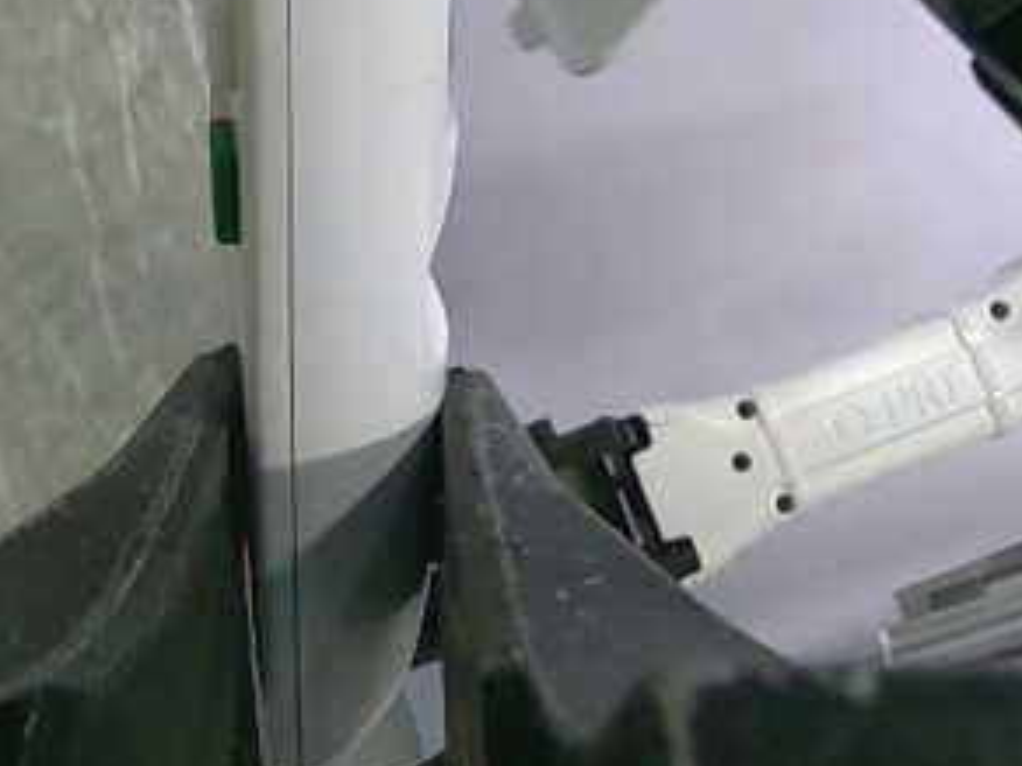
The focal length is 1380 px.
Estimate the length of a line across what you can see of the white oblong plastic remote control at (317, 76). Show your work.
True span ≈ 2.0 cm
Endpoints: (211, 73), (445, 80)
Span in the image = √((445 - 211)² + (80 - 73)²) = 234 px
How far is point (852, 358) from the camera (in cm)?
49.8
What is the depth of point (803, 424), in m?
0.49
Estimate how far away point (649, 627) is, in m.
0.08
